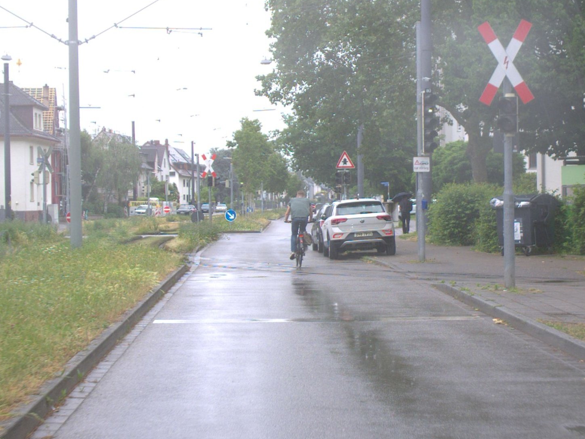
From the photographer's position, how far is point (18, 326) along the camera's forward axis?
13010 millimetres

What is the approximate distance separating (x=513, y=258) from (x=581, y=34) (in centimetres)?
814

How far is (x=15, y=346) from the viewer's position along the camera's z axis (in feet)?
36.0

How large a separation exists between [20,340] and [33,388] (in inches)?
83.4

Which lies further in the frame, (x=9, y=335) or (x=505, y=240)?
(x=505, y=240)

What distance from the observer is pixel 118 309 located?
16.0 metres

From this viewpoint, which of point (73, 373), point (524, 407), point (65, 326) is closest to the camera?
point (524, 407)

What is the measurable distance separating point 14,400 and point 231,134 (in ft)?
208

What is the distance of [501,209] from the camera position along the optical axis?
35.2 m

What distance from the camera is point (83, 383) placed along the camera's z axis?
11218 millimetres

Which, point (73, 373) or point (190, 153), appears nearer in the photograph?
point (73, 373)

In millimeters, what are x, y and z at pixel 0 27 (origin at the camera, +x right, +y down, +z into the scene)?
(-7017, -4579, 33184)

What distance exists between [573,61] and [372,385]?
2566 cm

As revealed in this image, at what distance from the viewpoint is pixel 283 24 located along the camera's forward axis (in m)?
58.8

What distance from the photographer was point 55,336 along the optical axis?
12.7 meters

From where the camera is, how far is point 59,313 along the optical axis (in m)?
15.3

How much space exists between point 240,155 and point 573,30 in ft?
120

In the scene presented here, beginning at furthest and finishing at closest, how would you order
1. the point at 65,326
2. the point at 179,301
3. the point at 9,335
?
the point at 179,301 → the point at 65,326 → the point at 9,335

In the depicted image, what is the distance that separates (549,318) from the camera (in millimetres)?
16200

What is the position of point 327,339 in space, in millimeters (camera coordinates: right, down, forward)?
(393, 1316, 15220)

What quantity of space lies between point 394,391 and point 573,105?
26.0 meters

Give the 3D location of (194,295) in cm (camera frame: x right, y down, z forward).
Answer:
(-158, 122, 2223)

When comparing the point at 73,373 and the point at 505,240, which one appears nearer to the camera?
the point at 73,373
